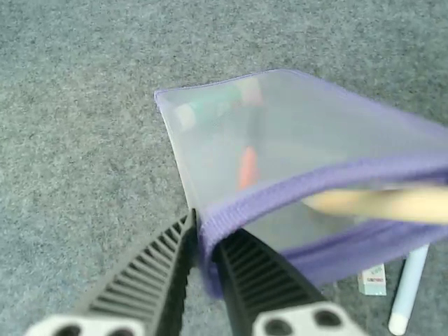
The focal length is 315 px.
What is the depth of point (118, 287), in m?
0.09
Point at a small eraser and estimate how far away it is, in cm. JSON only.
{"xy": [372, 280], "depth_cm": 24.3}
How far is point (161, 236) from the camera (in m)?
0.11
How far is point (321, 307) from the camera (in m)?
0.08
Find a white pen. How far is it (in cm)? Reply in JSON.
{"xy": [409, 291], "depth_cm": 24.6}
